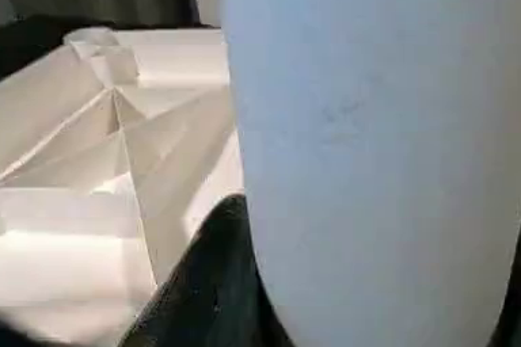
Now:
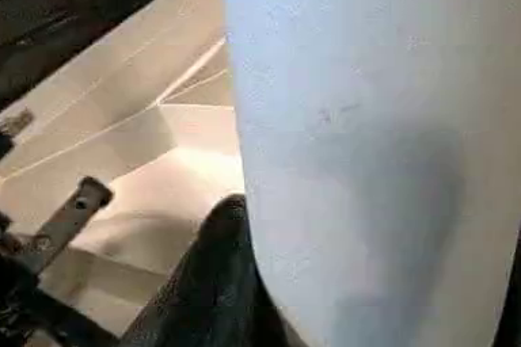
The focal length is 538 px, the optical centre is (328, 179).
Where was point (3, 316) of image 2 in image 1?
out of view
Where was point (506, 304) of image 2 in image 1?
on the gripper
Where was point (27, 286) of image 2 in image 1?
out of view
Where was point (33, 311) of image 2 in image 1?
out of view
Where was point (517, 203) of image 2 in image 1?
on the gripper
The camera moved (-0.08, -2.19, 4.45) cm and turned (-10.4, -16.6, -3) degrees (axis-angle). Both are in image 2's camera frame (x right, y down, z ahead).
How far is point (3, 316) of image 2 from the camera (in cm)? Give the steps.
Match in image 1: out of view, so can't triangulate
Estimated depth ≈ 20.1 cm
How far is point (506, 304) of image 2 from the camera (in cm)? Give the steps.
Match in image 1: it moves with the camera, so can't triangulate
Estimated depth ≈ 8.5 cm
